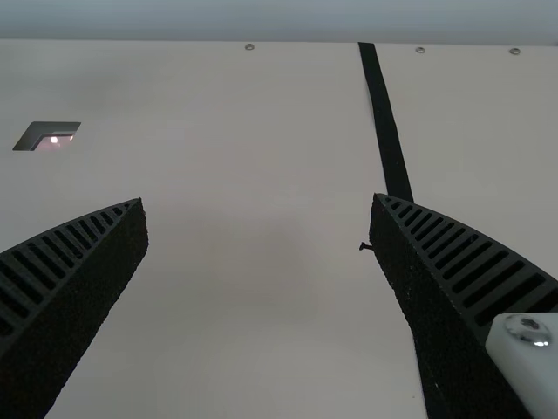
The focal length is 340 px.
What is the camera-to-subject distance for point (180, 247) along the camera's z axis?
0.305 m

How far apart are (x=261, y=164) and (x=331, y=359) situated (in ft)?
0.667

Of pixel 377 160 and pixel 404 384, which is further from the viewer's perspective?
pixel 377 160

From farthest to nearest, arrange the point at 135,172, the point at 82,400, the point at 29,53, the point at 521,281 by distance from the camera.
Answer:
the point at 29,53, the point at 135,172, the point at 82,400, the point at 521,281

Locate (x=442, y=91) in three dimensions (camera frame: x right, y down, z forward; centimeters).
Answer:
(21.2, -15.4, 44.4)

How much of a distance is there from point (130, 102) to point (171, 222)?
0.205 metres

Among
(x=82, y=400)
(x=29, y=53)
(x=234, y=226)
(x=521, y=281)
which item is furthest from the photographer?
(x=29, y=53)

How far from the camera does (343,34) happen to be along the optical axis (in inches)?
22.13

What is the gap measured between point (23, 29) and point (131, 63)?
9.77 inches

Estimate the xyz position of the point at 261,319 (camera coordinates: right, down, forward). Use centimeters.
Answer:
(-1.4, 8.5, 26.6)

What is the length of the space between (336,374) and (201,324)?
4.18 inches

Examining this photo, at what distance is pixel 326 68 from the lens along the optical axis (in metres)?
0.478

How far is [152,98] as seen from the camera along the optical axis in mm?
438

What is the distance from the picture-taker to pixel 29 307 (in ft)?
0.230

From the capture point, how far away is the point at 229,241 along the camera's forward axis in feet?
1.012

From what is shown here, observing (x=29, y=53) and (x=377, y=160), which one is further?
(x=29, y=53)

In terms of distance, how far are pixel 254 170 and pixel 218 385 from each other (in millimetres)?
204

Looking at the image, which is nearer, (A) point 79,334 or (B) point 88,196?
(A) point 79,334

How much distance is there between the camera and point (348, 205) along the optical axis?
332mm

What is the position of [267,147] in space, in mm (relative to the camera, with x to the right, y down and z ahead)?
(-14, -68, 381)

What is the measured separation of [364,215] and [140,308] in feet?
0.692

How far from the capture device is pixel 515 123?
1.328ft

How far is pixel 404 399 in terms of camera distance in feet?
0.759
